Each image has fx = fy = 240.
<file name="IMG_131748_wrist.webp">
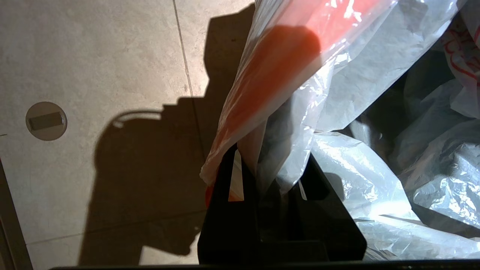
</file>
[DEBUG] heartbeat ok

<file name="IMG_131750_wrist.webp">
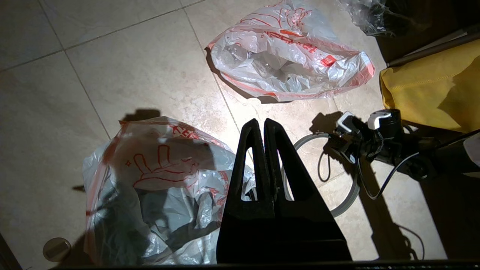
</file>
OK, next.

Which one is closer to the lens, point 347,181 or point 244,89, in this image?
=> point 244,89
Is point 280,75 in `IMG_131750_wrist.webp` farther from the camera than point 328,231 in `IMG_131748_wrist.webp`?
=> yes
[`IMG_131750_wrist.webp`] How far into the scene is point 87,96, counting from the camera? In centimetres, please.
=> 60.4 centimeters
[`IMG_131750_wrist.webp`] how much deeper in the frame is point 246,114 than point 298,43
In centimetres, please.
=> 15.8 centimeters
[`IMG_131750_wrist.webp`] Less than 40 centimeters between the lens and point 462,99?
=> no
